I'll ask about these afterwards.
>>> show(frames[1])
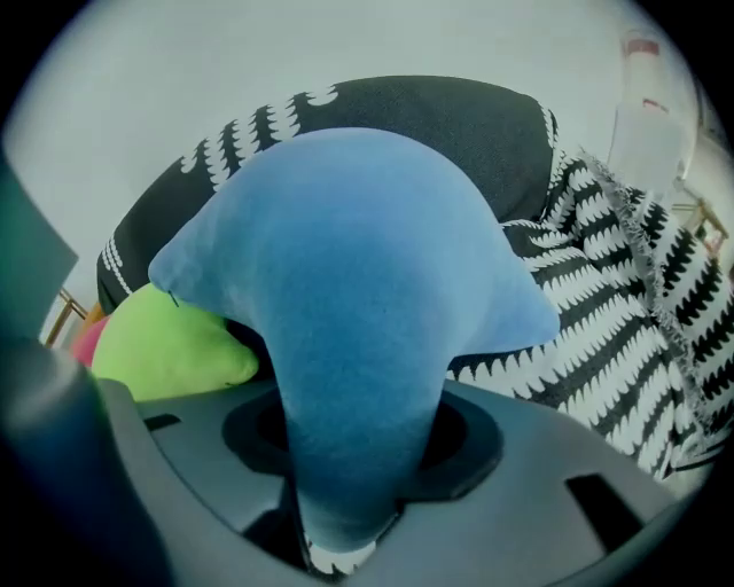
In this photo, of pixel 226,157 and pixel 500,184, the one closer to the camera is pixel 226,157.
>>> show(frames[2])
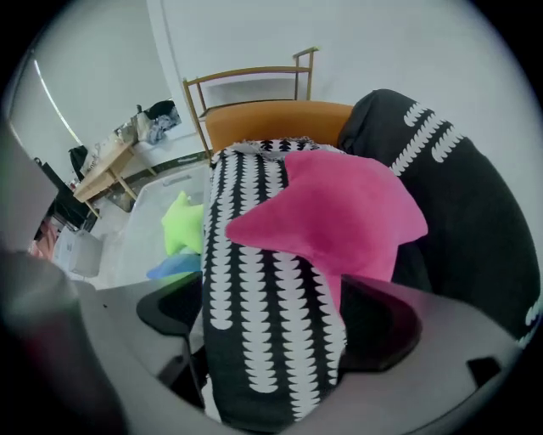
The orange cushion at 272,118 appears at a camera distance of 361 millimeters.
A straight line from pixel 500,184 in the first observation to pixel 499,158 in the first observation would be 50 millimeters long.
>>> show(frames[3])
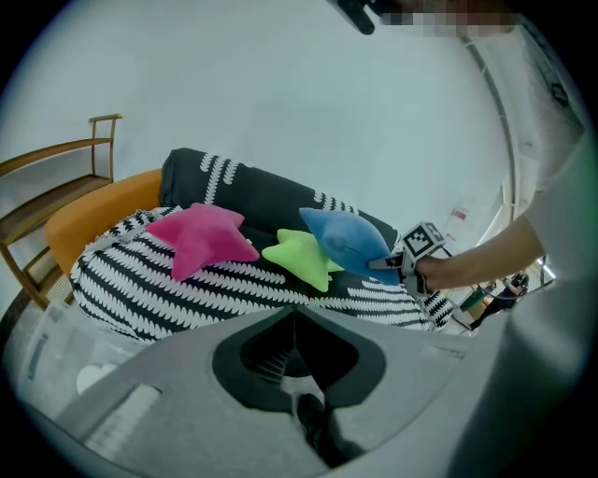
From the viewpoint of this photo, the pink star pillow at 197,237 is 337 millimeters away.
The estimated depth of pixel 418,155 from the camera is 692 millimeters.
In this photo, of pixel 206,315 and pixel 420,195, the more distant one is pixel 420,195.
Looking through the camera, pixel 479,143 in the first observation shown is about 224 millimeters away.
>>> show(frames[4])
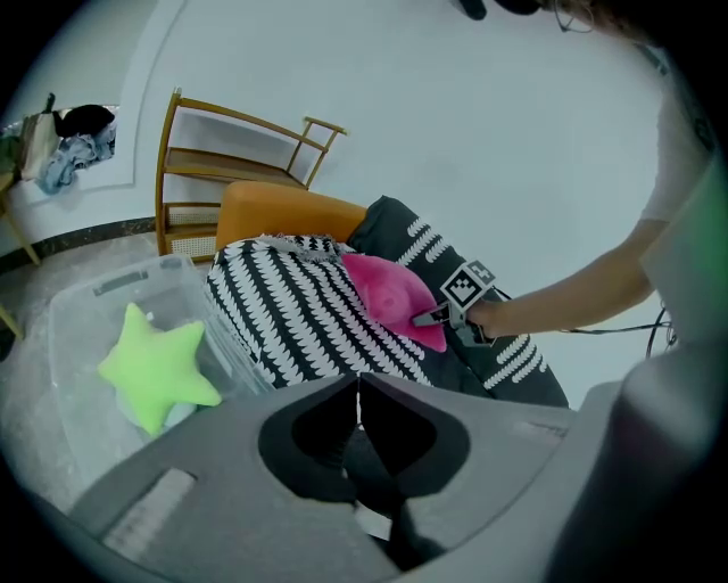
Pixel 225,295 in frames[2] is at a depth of 191 millimeters.
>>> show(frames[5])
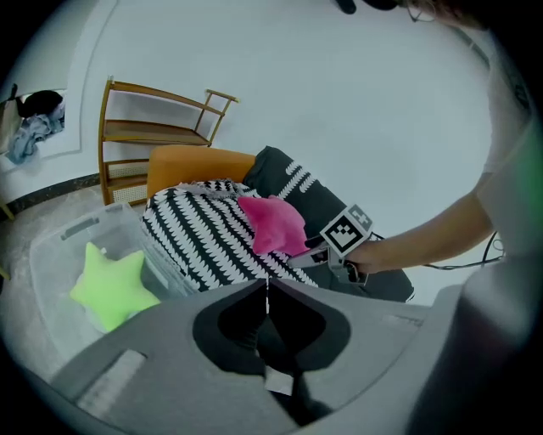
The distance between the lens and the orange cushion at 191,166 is 400 millimeters.
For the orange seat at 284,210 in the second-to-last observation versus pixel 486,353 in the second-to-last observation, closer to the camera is the orange seat at 284,210 in the second-to-last observation.
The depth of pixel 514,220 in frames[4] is 565 millimeters.
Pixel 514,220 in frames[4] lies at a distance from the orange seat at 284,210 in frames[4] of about 888 millimeters.
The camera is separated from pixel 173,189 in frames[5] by 366 millimeters.
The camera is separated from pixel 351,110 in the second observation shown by 351 millimeters.
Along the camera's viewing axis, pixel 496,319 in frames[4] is 264 millimeters out.
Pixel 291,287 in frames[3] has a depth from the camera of 480 millimeters.
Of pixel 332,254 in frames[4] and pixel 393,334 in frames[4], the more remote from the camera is pixel 332,254 in frames[4].
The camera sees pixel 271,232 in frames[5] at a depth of 390 millimeters.
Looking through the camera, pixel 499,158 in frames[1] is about 236 millimeters away.
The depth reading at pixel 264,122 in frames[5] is 836 millimeters.
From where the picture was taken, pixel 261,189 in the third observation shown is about 669 millimeters away.
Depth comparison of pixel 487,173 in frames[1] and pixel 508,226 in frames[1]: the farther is pixel 508,226 in frames[1].
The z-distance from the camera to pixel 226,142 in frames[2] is 400 millimeters.
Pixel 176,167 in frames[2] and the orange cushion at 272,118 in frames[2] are 1264 millimeters apart.
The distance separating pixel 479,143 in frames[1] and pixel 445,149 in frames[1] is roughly 76 millimeters.
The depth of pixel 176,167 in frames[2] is 1125 millimeters.
